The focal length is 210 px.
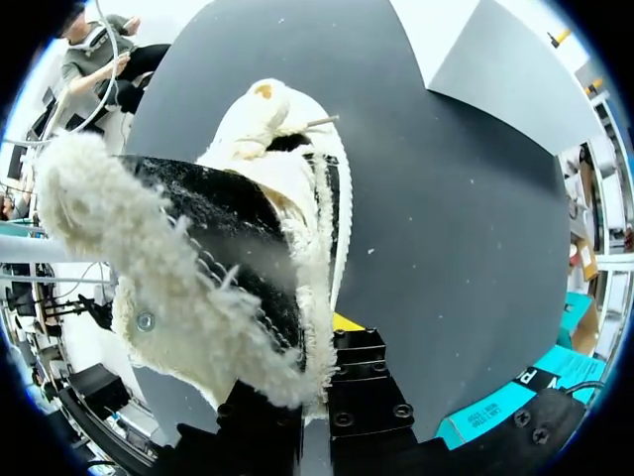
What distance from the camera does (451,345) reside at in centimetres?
14.7

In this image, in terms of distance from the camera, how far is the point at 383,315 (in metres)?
0.150

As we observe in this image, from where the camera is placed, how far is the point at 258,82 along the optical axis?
6.37 inches

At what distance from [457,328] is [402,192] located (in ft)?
0.442

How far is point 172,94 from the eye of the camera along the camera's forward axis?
165 millimetres

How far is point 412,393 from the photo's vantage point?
5.70 inches

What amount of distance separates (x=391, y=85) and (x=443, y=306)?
0.213 metres

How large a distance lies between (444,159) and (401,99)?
0.070 m

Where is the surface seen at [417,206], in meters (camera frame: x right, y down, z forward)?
(0.080, -0.023, 0.154)

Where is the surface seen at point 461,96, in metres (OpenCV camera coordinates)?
(0.158, -0.153, 0.153)

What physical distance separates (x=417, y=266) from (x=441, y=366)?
0.109 metres

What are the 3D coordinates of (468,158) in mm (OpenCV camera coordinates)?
(146, -75, 156)

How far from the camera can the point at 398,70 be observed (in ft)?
0.530

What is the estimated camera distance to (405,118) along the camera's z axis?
0.158m

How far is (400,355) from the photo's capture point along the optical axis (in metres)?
0.148

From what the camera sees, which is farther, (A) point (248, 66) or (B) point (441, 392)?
(A) point (248, 66)

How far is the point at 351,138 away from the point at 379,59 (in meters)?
0.122

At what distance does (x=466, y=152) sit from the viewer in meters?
0.157

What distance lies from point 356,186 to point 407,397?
20.3 cm
